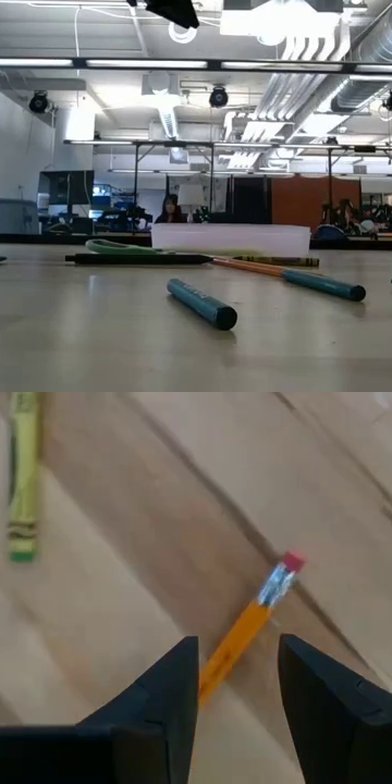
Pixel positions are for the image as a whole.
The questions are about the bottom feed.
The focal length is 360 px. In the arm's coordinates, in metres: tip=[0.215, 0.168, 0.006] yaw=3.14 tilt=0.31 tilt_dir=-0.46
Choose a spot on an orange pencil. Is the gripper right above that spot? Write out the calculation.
Orange pencil: at (241, 632)
Going straight down, the gripper lands at: (245, 634)
Offset right in the picture ≈ -0.001 m
Offset up in the picture ≈ 0.001 m
Picture right, in the arm's axes = (cos(yaw), sin(yaw)) = (cos(3.14), sin(3.14)) = (-1.000, 0.002)
Picture up, in the arm's axes = (-sin(yaw), cos(yaw)) = (-0.002, -1.000)
Move = offset right × picture right + offset up × picture up = -0.001 × (-1.000, 0.002) + 0.001 × (-0.002, -1.000) = (0.001, -0.001) m
Goal = tip + move = (0.215, 0.168) + (0.001, -0.001) = (0.216, 0.167) m
Length of the move = √(0.001² + (-0.001)²) = 0.001 m
Lined up (within 0.02 m)? 0.001 < 0.02, so yes
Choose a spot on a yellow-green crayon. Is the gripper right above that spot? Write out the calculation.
Yellow-green crayon: at (22, 479)
Going straight down, the gripper lands at: (245, 634)
Offset right in the picture ≈ -0.084 m
Offset up in the picture ≈ 0.053 m
Picture right, in the arm's axes = (cos(yaw), sin(yaw)) = (cos(3.14), sin(3.14)) = (-1.000, 0.002)
Picture up, in the arm's axes = (-sin(yaw), cos(yaw)) = (-0.002, -1.000)
Move = offset right × picture right + offset up × picture up = -0.084 × (-1.000, 0.002) + 0.053 × (-0.002, -1.000) = (0.084, -0.053) m
Goal = tip + move = (0.215, 0.168) + (0.084, -0.053) = (0.299, 0.115) m
Length of the move = √(0.084² + (-0.053)²) = 0.099 m
Lined up (within 0.02 m)? 0.099 ≥ 0.02, so no
